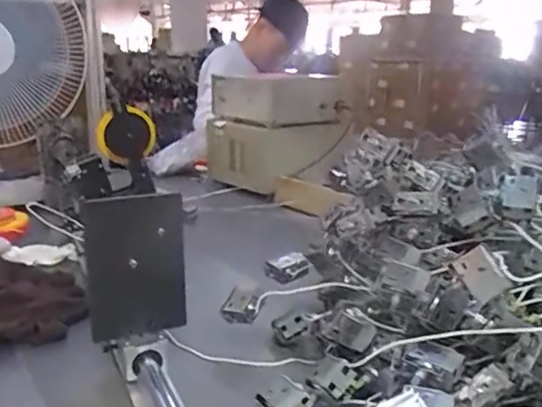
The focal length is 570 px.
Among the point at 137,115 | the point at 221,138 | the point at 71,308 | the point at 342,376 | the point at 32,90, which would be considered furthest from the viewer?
the point at 221,138

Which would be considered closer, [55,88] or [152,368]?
[152,368]

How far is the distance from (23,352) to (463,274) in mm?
489

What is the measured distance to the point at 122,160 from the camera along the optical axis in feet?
3.219

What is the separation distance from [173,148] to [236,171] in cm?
35.8

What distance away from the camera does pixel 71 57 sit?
1.281 metres

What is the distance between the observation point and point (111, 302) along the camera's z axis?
0.572 m

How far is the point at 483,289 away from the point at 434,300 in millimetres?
51

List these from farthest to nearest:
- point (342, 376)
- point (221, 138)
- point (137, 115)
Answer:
1. point (221, 138)
2. point (137, 115)
3. point (342, 376)

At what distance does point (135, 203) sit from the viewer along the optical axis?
1.906 ft

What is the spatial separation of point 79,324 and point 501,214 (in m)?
0.512

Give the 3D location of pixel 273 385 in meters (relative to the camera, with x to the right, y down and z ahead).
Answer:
(0.003, 0.179, 0.561)

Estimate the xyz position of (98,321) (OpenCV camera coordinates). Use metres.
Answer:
(-0.176, 0.120, 0.581)

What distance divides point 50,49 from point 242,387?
96.9 centimetres

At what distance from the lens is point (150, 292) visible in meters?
0.571

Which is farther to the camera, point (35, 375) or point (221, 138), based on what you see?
point (221, 138)

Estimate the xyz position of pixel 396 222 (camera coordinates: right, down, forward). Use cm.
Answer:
(13.8, 2.1, 62.8)

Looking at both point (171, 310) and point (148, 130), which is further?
point (148, 130)

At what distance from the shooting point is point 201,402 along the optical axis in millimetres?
584

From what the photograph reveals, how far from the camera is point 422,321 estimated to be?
54.0 cm

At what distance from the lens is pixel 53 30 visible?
4.164 ft

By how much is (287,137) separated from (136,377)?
2.795 ft

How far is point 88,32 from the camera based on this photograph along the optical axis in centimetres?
153.3
